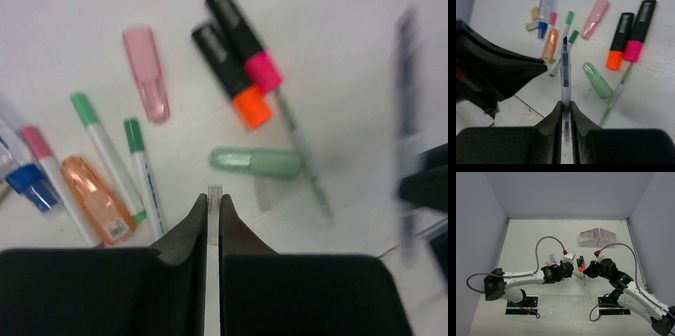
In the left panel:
<question>Say the depth of the pink eraser seen at (145, 70). Round it.</question>
<answer>Looks like 24 centimetres.</answer>
<question>If I'm looking through this camera, how far away is the green eraser seen at (256, 162)? Round it.</question>
<answer>25 centimetres.</answer>
<question>Please tell me the depth of the orange eraser seen at (98, 200) as seen from the camera. Round it.</question>
<answer>Roughly 23 centimetres from the viewpoint.</answer>
<question>So is the orange-tipped highlighter seen at (231, 78) further from the camera than 40 centimetres, would you say?</question>
<answer>Nope.</answer>
